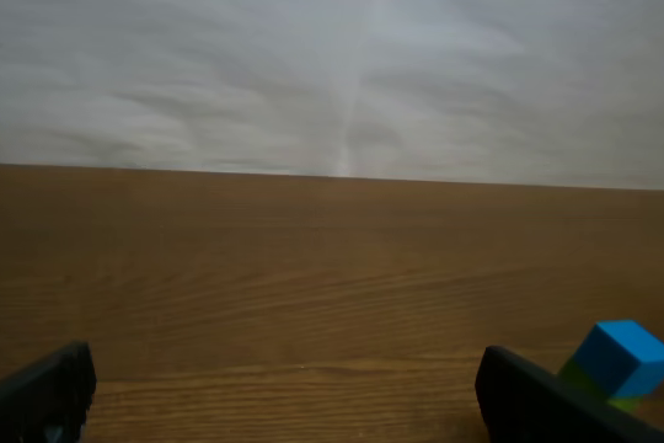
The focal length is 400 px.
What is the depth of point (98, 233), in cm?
45.1
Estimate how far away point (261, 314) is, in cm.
36.9
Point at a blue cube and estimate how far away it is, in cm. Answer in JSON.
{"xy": [624, 357], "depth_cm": 19.9}
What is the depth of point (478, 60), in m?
0.634
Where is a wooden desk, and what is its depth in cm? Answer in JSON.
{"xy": [263, 271], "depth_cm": 42.8}
